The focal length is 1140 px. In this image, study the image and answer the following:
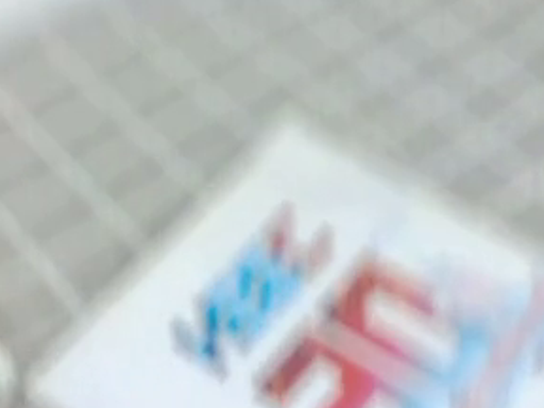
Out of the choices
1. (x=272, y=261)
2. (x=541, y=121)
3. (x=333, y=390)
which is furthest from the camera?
(x=541, y=121)

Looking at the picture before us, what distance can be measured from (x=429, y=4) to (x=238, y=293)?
0.263 m

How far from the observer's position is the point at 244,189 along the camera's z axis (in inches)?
24.16

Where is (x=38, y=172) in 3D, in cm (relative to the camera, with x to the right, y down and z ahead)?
(-12.8, -1.7, 62.2)

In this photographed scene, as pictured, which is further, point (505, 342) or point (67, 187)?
point (67, 187)

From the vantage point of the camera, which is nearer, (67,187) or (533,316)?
(533,316)

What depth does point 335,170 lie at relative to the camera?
625 millimetres

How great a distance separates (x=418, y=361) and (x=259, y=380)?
7.5 centimetres

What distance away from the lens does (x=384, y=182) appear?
2.036 feet

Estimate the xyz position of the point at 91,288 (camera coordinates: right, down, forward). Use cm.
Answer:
(-9.0, 4.2, 56.6)

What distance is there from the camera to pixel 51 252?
1.914ft

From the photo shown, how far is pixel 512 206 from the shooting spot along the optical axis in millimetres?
613

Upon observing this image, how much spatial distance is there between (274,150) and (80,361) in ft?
0.573

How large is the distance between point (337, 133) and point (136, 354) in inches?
7.43

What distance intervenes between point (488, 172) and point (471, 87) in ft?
0.230

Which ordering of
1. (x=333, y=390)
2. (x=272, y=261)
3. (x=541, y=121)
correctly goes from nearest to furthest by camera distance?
(x=333, y=390) < (x=272, y=261) < (x=541, y=121)

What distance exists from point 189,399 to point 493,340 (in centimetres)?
14.7

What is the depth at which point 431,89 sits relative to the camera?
0.677m

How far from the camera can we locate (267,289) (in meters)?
0.564

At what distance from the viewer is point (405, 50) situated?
0.703 metres

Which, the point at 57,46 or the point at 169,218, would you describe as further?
the point at 57,46

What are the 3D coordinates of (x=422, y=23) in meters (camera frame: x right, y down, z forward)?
(0.091, -0.109, 0.720)

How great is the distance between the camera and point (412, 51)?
0.701 metres
